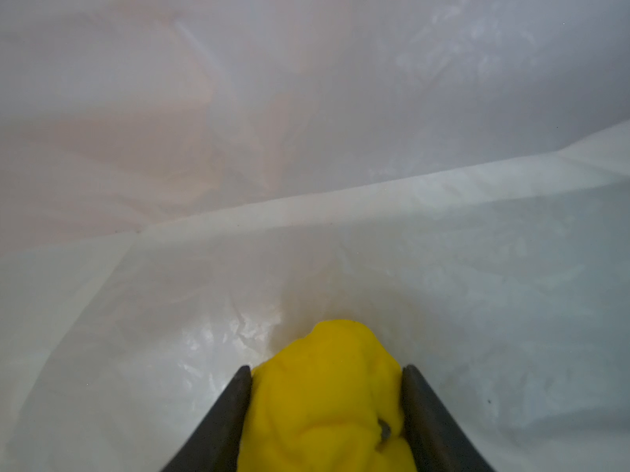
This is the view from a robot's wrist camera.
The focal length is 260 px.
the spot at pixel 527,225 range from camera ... 0.094 m.
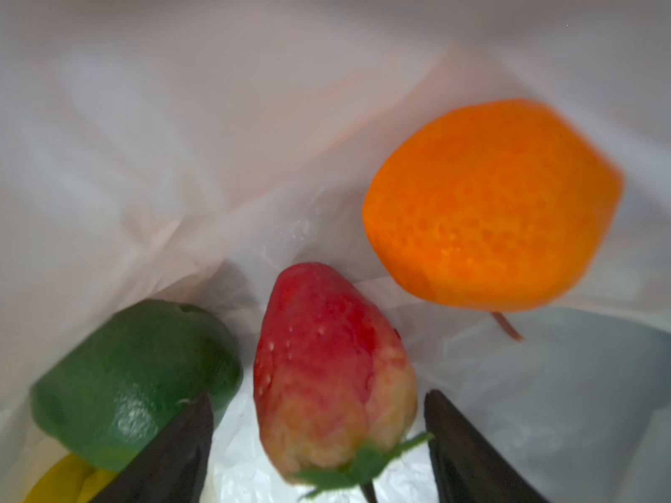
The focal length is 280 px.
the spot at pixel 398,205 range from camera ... 0.090 m.
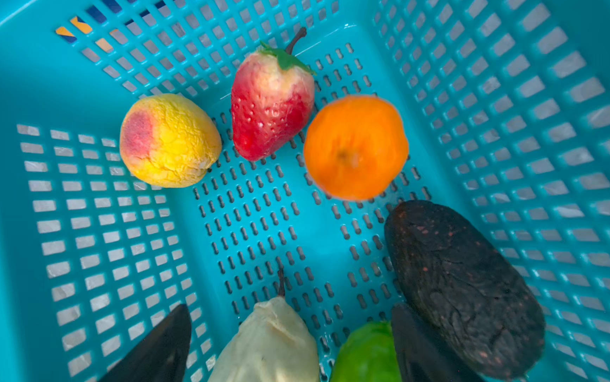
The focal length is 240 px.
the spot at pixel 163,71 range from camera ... 0.165 m.
